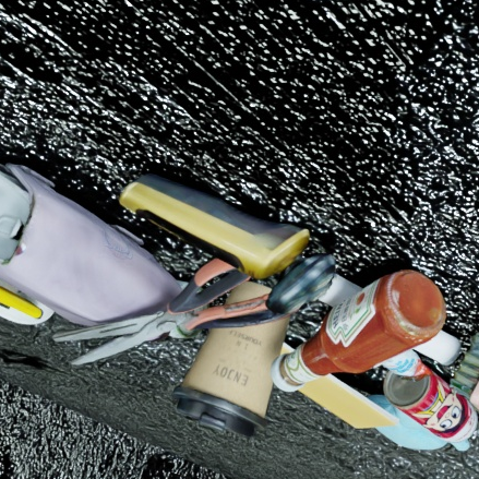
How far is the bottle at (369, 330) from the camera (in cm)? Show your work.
Opposite edges: (271, 377), (441, 292)
Actual span across the line of sight: about 15.5 cm
Span in the image = sqrt((441 - 271)^2 + (377 - 292)^2) = 190 px
Focal length: about 1000 px
Depth = focal length * actual span / span in the image = 1000 * 15.5 / 190 = 81.6 cm
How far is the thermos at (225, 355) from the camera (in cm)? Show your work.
Opposite edges: (267, 287), (193, 419)
Actual span across the line of sight: about 14.4 cm
Span in the image = sqrt((267 - 193)^2 + (419 - 287)^2) = 151 px
Depth = focal length * actual span / span in the image = 1000 * 14.4 / 151 = 95.4 cm
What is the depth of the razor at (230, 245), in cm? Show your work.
Opposite edges: (168, 306), (309, 241)
Actual span across the line of sight: about 11.5 cm
Span in the image = sqrt((309 - 168)^2 + (306 - 241)^2) = 155 px
Depth = focal length * actual span / span in the image = 1000 * 11.5 / 155 = 74.2 cm
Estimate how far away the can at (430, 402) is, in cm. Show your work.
Opposite edges: (389, 372), (474, 431)
Actual span across the line of sight: about 11.1 cm
Span in the image = sqrt((474 - 389)^2 + (431 - 372)^2) = 103 px
Depth = focal length * actual span / span in the image = 1000 * 11.1 / 103 = 107.8 cm
